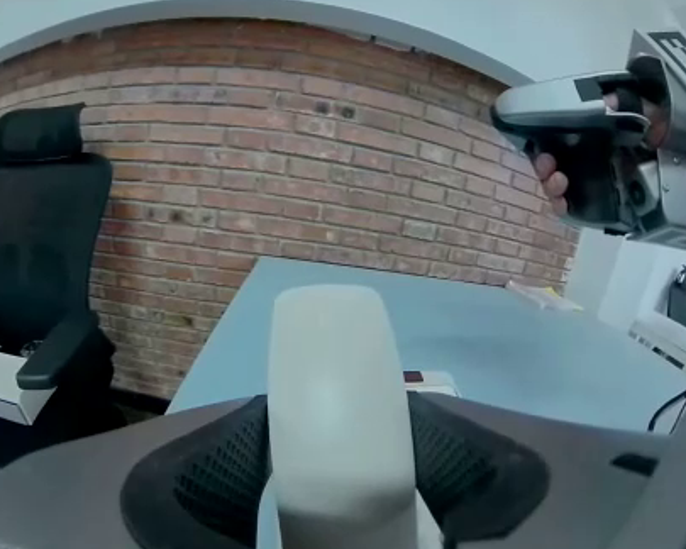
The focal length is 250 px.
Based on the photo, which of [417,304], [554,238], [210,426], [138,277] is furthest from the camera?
[554,238]

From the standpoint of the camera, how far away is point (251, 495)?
6.6 centimetres

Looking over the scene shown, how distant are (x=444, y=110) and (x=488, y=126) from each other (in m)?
0.166

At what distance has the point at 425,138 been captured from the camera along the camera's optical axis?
27.21 inches

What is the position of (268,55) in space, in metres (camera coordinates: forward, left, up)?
(0.557, 0.200, 0.606)

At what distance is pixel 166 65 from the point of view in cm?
51.5

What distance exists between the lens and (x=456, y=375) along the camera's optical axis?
14.15 inches

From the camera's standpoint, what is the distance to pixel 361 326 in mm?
92

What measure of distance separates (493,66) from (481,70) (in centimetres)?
4.4

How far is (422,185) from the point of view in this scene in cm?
73.6

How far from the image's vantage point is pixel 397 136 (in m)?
0.681

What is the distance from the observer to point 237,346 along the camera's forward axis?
1.113 feet

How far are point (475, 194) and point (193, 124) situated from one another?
0.880m

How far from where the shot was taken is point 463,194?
0.760 metres

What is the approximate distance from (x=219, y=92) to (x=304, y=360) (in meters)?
0.794

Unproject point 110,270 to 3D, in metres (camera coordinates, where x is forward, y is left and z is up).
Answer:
(0.675, 0.777, 0.012)

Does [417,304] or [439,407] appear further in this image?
[417,304]

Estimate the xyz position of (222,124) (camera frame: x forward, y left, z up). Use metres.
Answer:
(0.605, 0.330, 0.417)

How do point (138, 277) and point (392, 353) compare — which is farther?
point (138, 277)

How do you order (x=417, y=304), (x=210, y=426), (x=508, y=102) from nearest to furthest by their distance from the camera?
(x=210, y=426), (x=508, y=102), (x=417, y=304)

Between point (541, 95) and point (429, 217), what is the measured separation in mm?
663

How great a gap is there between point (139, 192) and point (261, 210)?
0.389 m

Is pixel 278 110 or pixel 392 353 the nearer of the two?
pixel 392 353
